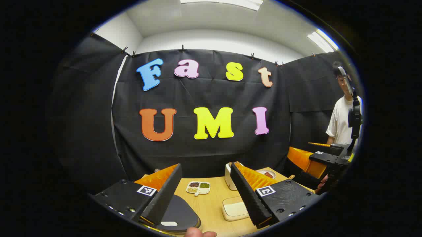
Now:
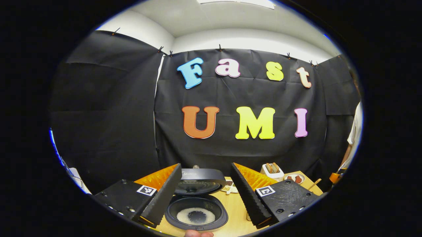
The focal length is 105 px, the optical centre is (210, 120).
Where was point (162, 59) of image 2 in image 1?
[124, 60]
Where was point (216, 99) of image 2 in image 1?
[174, 100]
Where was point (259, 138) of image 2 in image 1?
[218, 137]
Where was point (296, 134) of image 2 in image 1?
[257, 132]
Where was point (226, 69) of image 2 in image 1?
[185, 70]
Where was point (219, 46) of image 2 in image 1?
[182, 47]
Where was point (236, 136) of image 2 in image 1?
[195, 136]
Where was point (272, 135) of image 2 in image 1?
[231, 134]
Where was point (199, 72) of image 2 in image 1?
[158, 73]
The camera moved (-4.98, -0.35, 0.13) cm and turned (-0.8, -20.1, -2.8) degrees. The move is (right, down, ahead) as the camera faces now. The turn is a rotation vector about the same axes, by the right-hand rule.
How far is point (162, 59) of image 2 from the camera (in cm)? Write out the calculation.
Match in image 1: (124, 60)
Lens distortion: too large to triangulate
Depth ~ 87.9 cm
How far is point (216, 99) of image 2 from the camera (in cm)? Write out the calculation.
Match in image 1: (174, 100)
Lens distortion: small
Corrected for the turn = (174, 100) rotated by (0.8, 20.1, 2.8) degrees = (213, 99)
Disparity in x = 213 - 216 = -3 px, too small to triangulate
Depth ~ 85.0 cm
